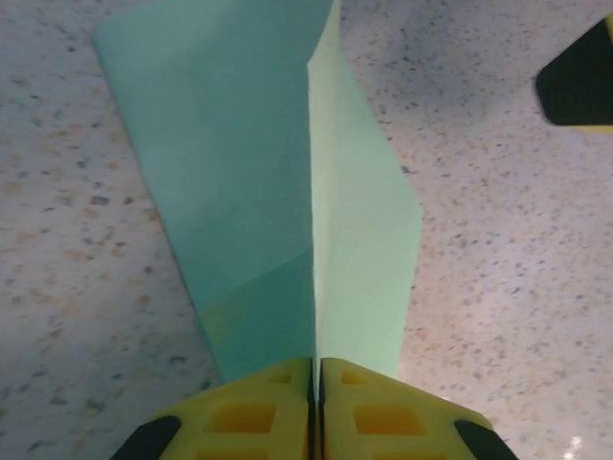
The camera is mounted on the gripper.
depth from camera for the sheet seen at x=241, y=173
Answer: 13.3 cm
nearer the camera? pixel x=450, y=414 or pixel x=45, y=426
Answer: pixel x=450, y=414
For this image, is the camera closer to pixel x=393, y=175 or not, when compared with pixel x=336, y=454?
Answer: no
